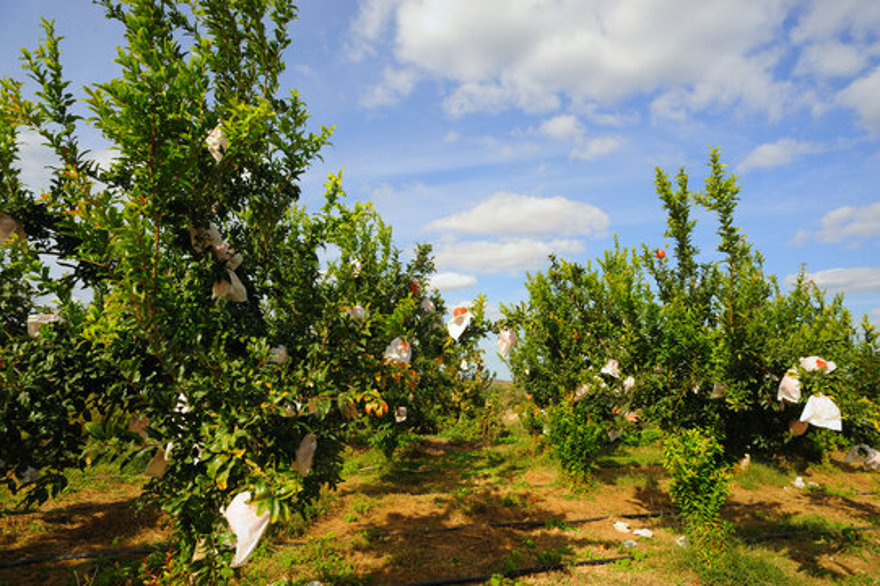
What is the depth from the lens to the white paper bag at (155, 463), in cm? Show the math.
Opposite edges: (163, 449), (149, 477)
True size across the line of sight ≈ 20.7 cm
Size in pixels = √((163 - 149)² + (477 - 449)²) = 31 px
Focal length ≈ 430 px
Distance from the camera = focal length · true size / size in pixels = 430 · 20.7 / 31 = 287.1 cm
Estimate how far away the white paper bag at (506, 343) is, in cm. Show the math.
Opposite edges: (506, 328), (506, 357)
True size across the line of sight ≈ 31.4 cm
Size in pixels = 357 - 328 = 29 px
Distance from the camera = focal length · true size / size in pixels = 430 · 31.4 / 29 = 465.6 cm
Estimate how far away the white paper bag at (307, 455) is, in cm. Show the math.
Opposite edges: (311, 433), (300, 474)
True size across the line of sight ≈ 29.7 cm
Size in pixels = √((311 - 300)² + (474 - 433)²) = 42 px
Distance from the camera = focal length · true size / size in pixels = 430 · 29.7 / 42 = 304.1 cm
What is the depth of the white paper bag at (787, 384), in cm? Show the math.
Opposite edges: (791, 369), (791, 403)
True size across the line of sight ≈ 37.3 cm
Size in pixels = 403 - 369 = 34 px
Distance from the camera = focal length · true size / size in pixels = 430 · 37.3 / 34 = 471.7 cm
